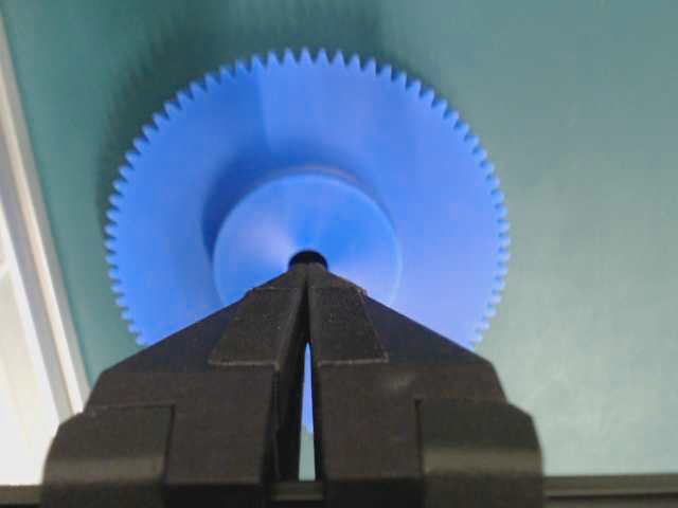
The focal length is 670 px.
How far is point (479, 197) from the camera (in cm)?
21.7
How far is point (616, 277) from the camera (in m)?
0.24
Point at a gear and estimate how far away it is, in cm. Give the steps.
Position in the image: (286, 156)
Edge pixels: (113, 195), (502, 199)
Size in pixels = √((502 − 113)² + (199 − 195)²) = 389 px
Physical size ≈ 12.5 cm
Distance = focal length × physical size ÷ size in pixels = 670 × 12.5 ÷ 389 = 21.5 cm
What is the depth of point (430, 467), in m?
0.08
